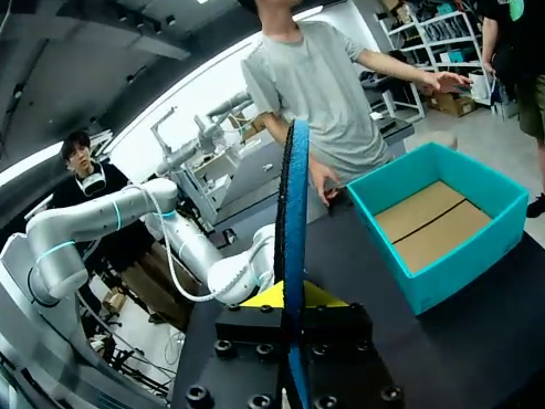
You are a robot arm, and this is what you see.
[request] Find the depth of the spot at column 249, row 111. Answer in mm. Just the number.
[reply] 4290
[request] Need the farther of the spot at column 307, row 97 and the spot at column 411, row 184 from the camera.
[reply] spot at column 307, row 97
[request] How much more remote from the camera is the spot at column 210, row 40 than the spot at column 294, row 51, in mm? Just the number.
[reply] 3005
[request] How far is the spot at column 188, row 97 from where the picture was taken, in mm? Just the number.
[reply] 4229
